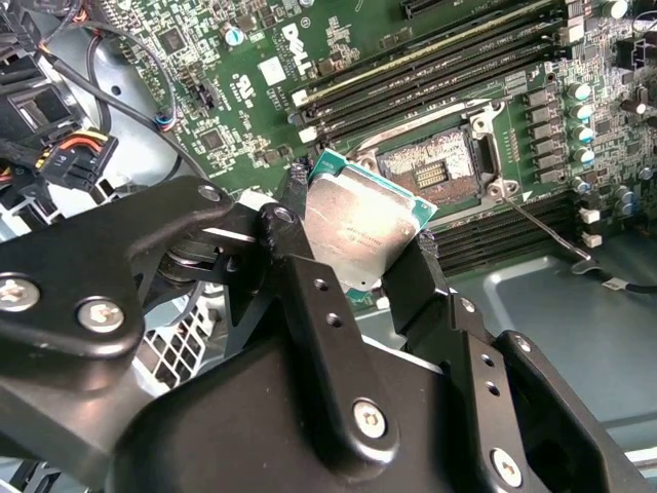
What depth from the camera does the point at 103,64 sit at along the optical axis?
24.5 centimetres

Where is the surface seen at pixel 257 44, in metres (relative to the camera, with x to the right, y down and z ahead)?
(-0.039, -0.112, 0.226)

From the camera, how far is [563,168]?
0.844 ft

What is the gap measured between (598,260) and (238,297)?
261mm

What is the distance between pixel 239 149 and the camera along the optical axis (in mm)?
258

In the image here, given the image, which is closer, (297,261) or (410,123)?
(297,261)

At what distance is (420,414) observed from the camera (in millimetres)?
77

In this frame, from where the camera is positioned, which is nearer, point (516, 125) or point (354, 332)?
point (354, 332)

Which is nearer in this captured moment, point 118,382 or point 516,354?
point 118,382

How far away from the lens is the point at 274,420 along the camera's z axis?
0.207ft

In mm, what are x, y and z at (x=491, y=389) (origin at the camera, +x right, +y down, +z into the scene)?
(34, 30, 83)

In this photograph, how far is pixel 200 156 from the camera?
261mm

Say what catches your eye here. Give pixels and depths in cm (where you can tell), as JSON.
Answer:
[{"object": "cpu", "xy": [361, 229], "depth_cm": 14.8}, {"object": "thin wire lever", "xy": [543, 226]}]

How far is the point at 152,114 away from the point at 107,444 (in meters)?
0.238

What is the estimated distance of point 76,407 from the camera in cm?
5.7

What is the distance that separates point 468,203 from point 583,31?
0.113 m

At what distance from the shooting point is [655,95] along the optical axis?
0.763 ft

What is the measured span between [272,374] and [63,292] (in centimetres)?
3.6
